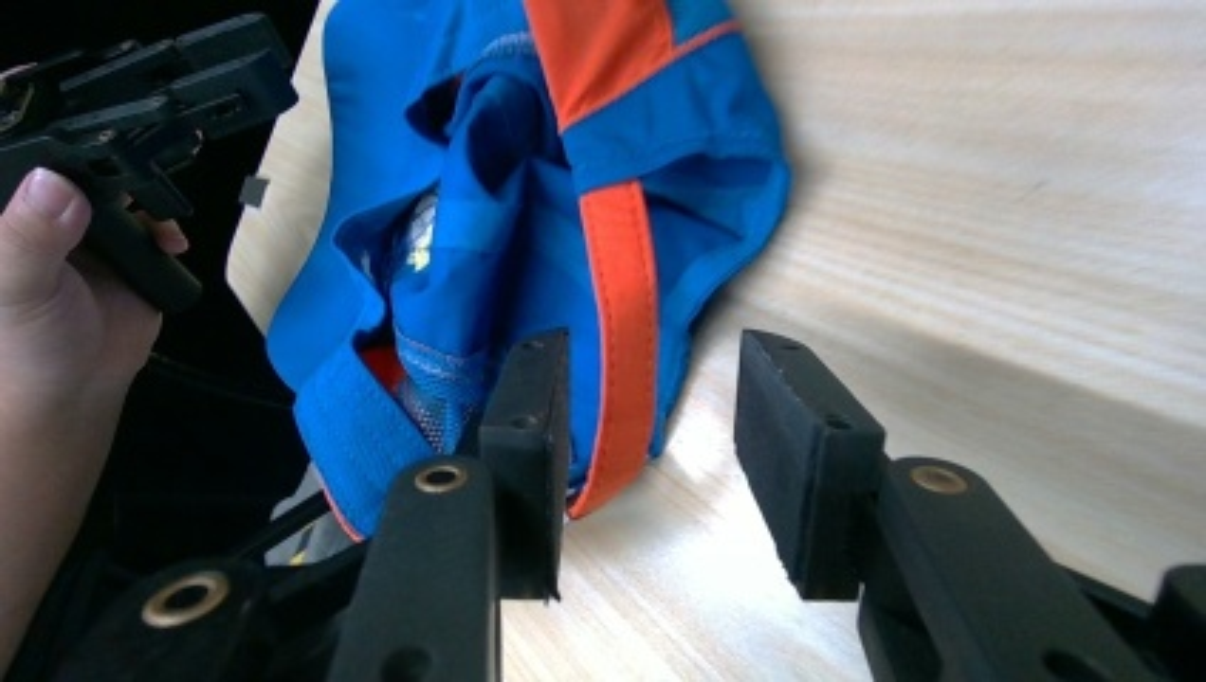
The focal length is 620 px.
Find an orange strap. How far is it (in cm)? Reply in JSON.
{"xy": [612, 206], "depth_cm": 13.9}
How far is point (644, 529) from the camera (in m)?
0.15
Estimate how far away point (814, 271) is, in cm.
13.4
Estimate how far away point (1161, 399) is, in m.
0.09
